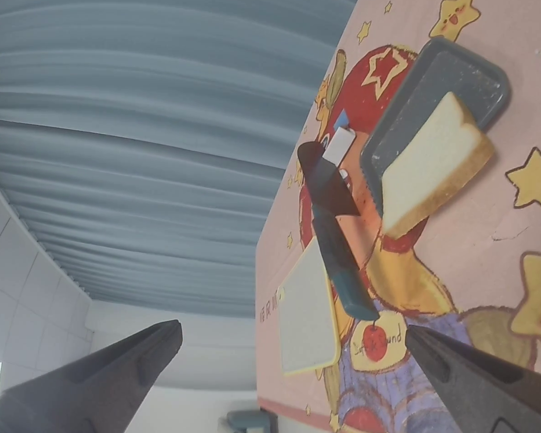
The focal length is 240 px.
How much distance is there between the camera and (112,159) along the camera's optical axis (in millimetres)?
1182

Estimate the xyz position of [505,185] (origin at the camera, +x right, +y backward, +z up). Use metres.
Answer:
(0.140, -0.100, 0.018)

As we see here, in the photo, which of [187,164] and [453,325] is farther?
[187,164]

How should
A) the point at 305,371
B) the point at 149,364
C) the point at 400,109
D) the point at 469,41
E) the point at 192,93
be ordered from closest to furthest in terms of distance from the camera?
1. the point at 149,364
2. the point at 469,41
3. the point at 400,109
4. the point at 305,371
5. the point at 192,93

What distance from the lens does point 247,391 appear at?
2.82 metres

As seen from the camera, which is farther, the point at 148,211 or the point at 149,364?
the point at 148,211

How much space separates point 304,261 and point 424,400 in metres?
0.30

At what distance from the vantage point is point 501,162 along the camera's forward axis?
103 millimetres

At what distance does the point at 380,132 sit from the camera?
0.23 meters

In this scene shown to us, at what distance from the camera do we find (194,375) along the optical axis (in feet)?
9.81

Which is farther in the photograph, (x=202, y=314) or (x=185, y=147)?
(x=202, y=314)

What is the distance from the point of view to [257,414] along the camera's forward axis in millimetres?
2614

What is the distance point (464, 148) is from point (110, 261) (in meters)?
2.73

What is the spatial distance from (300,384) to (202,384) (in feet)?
11.43

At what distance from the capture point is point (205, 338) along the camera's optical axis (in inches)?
131.43

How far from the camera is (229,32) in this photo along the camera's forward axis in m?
0.74

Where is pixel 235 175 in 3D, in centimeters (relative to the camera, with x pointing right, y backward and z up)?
(-19.4, -129.7, 22.4)

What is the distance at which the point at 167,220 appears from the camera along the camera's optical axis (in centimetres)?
163.5

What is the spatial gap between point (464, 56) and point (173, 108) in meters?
1.11

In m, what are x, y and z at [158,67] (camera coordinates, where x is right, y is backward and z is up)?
(-0.481, -0.843, 0.614)

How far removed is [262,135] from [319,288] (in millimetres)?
941

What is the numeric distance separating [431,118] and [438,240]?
94 millimetres

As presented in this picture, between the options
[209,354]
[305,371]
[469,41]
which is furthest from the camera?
[209,354]
